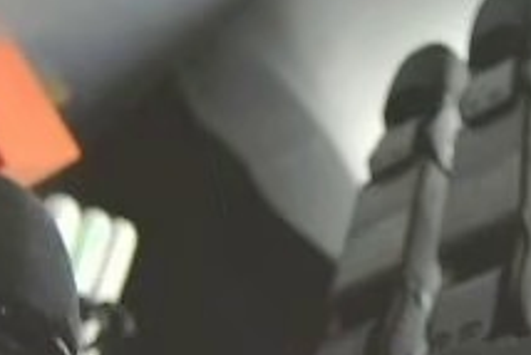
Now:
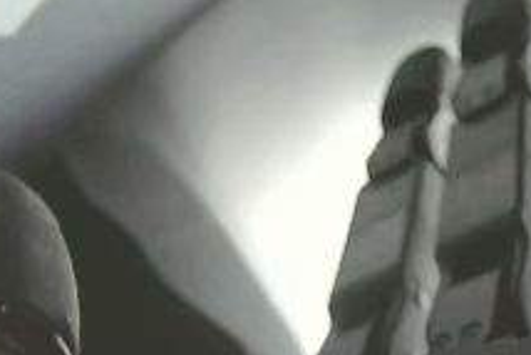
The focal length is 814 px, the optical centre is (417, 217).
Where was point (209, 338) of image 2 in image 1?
[311, 262]
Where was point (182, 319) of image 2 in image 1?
[284, 242]
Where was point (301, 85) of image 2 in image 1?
[424, 4]
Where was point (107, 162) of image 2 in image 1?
[223, 82]
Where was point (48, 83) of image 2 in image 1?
out of view
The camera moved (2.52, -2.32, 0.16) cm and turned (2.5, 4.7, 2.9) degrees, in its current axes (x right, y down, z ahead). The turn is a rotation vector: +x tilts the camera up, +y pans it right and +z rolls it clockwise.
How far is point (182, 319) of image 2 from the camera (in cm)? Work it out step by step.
Same point in image 1: (284, 242)
Lens distortion: small
Corrected for the turn = (284, 242) rotated by (-2.5, -4.7, -2.9) degrees = (216, 287)
Disparity in x = 216 - 182 = 34 px
Pixels from centre = 216 - 417 = -201 px
Depth = (focal length * move right - pixels from centre * move ahead) / disparity = (814 * 2.52 - (-201) * 0.16) / 34 = (2051.28 - (-32.16)) / 34 = 2083.44 / 34 = 61.3 cm
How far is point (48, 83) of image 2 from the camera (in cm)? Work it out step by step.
Same point in image 1: out of view, so can't triangulate
Depth by eye ~ 41.6 cm
